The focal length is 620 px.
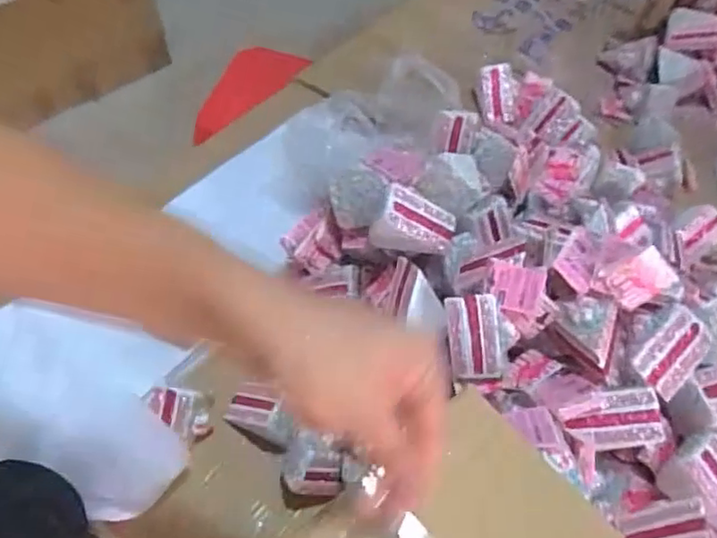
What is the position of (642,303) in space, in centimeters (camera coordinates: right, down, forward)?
(26.7, 3.2, 57.9)

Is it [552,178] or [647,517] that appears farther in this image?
[552,178]

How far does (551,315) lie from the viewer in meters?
0.601

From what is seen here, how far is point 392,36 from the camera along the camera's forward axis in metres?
1.274

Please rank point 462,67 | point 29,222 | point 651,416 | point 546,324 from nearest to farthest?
1. point 29,222
2. point 651,416
3. point 546,324
4. point 462,67

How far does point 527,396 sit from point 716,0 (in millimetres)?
774

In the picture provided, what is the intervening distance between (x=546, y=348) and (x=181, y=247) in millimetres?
426

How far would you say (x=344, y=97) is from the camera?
95.0 cm

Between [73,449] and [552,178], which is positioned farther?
[552,178]

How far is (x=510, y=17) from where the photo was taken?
3.743ft

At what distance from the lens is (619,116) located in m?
0.994

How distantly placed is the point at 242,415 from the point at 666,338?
448 mm

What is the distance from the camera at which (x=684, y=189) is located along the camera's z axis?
3.064ft

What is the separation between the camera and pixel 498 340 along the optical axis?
0.589 metres

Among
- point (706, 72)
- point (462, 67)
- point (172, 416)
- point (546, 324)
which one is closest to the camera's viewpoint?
point (546, 324)

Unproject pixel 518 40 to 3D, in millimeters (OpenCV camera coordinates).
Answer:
(284, -406, 1107)

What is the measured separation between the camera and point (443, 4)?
4.010 ft

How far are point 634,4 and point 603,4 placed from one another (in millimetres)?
54

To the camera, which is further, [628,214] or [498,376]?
[628,214]

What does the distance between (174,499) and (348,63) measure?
94.2cm

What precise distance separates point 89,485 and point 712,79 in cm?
102.6

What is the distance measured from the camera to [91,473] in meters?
0.645

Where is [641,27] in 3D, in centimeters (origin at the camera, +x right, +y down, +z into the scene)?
(47.7, -40.7, 104.3)
